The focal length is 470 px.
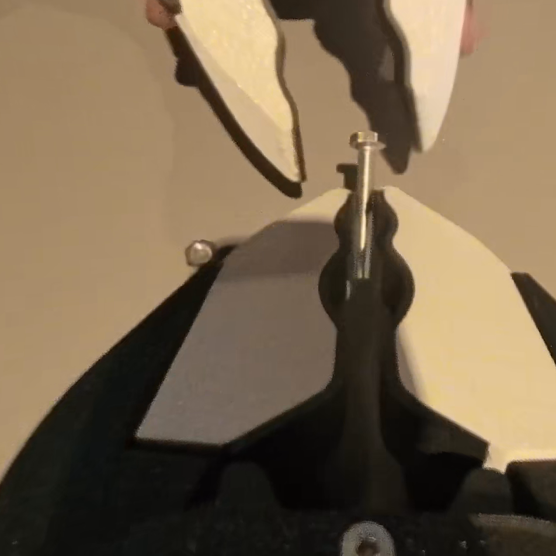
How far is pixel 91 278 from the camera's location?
6.83 inches

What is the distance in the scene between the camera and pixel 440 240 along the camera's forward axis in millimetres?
96

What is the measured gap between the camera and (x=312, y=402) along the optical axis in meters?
0.071

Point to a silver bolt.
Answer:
[364,184]

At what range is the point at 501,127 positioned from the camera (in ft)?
0.566

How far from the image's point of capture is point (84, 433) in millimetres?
72

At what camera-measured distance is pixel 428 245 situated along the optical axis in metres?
0.095

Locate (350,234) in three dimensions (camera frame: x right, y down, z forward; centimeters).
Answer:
(2.1, -1.2, 12.3)

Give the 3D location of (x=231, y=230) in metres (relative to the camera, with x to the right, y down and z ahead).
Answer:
(-0.014, -0.018, 0.173)

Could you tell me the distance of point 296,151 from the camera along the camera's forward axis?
138 millimetres

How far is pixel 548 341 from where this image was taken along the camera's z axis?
0.236ft
